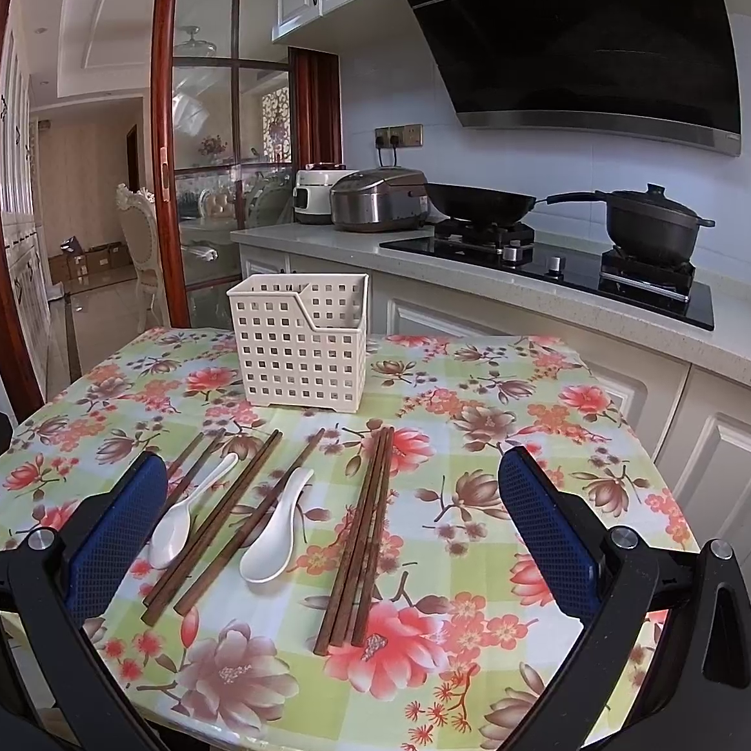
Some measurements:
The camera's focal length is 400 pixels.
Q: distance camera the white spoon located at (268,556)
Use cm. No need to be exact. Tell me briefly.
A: Somewhere near 27 cm.
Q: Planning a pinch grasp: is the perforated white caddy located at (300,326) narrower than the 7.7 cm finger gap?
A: No.
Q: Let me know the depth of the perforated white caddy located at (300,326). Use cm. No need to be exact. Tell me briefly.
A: 43 cm, roughly.
